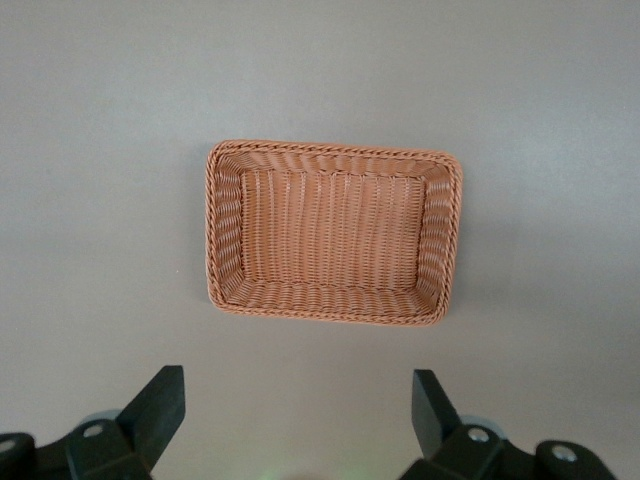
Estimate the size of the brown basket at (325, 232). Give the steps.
Actual span ≈ 34.5 cm
Opposite edges: (206, 224), (456, 240)
Apparent span = √((456 - 206)² + (240 - 224)²) = 251 px
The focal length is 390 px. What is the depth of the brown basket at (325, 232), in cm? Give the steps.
Distance = focal length × actual span / apparent span = 390 × 34.5 / 251 = 53.6 cm
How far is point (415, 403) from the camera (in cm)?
14.7
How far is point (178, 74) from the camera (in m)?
0.561
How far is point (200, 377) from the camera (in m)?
0.652
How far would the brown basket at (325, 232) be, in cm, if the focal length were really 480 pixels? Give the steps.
Distance = focal length × actual span / apparent span = 480 × 34.5 / 251 = 66.0 cm
